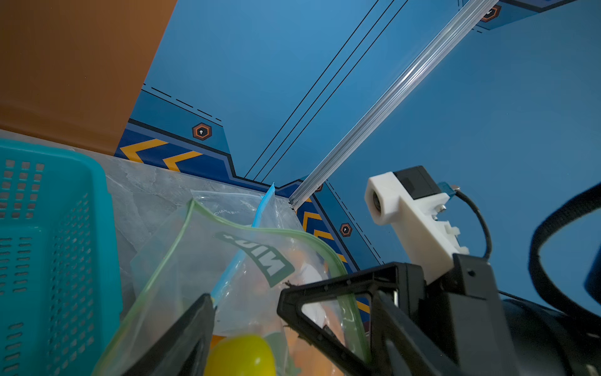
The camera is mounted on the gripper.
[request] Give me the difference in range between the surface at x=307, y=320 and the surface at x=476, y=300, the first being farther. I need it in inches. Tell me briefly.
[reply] Looks like 1.6 inches.
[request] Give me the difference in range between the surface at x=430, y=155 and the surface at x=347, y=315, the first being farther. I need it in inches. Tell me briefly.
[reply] Looks like 18.7 inches.
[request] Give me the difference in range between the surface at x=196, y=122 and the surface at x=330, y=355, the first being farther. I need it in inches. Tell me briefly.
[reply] Looks like 14.3 inches.
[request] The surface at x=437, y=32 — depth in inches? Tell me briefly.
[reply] Somewhere near 23.8 inches.
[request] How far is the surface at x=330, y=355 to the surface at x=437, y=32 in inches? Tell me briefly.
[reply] Roughly 31.5 inches.
